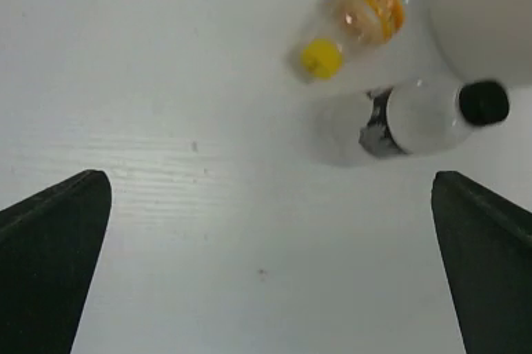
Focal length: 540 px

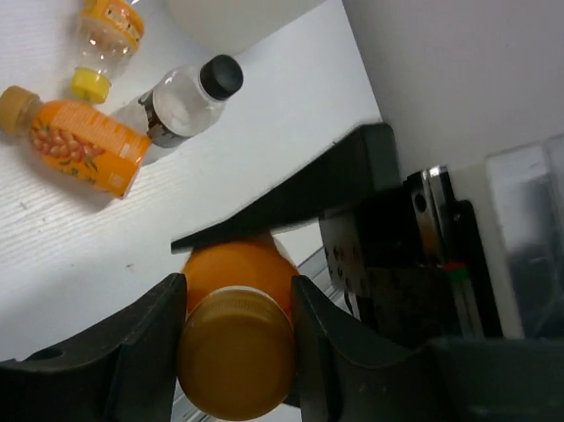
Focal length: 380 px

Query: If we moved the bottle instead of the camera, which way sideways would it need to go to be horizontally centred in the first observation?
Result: left
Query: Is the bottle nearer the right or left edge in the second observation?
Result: left
